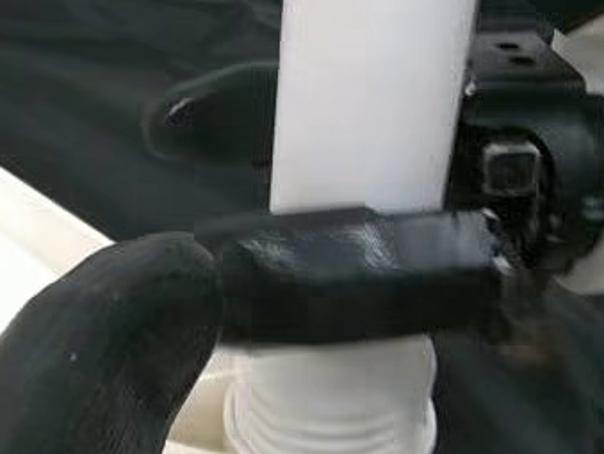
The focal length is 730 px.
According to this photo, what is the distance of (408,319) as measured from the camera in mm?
129

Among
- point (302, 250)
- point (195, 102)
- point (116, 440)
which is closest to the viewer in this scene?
point (116, 440)

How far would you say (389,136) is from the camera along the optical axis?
5.44 inches

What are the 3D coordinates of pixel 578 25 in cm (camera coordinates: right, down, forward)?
(5.9, -4.3, 14.8)

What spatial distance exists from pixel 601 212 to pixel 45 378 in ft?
0.397

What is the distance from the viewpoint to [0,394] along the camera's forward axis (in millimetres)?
64

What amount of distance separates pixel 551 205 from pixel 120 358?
105mm

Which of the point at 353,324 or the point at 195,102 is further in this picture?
the point at 195,102

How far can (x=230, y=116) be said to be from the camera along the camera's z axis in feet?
0.581

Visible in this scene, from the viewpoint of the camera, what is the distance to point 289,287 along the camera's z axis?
0.121 metres

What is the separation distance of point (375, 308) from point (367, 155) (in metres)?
0.031

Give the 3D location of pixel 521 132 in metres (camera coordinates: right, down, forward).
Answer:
(0.046, -0.020, 0.148)

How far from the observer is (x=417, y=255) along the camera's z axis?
0.128m

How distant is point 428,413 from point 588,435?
0.354ft

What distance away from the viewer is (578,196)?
14.8cm

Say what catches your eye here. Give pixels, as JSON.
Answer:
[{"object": "ribbed thread", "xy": [332, 437]}]

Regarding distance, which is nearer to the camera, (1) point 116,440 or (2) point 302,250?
(1) point 116,440

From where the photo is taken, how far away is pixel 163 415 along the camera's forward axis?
82mm
